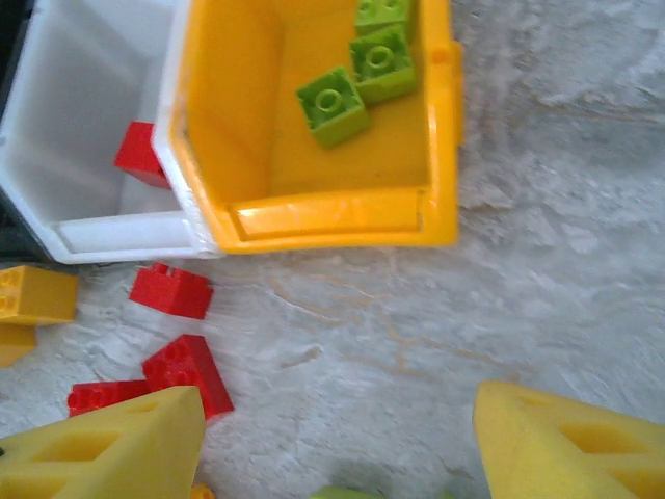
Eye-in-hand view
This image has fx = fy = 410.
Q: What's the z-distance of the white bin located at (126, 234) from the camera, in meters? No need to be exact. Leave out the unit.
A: 0.23
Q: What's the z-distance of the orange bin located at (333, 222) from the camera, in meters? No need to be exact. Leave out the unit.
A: 0.19
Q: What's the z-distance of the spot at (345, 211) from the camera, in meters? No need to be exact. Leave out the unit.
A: 0.18
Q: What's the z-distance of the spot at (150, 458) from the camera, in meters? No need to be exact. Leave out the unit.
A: 0.07
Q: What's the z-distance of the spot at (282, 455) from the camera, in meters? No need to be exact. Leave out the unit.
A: 0.21
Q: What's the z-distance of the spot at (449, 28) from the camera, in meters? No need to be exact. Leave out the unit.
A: 0.15
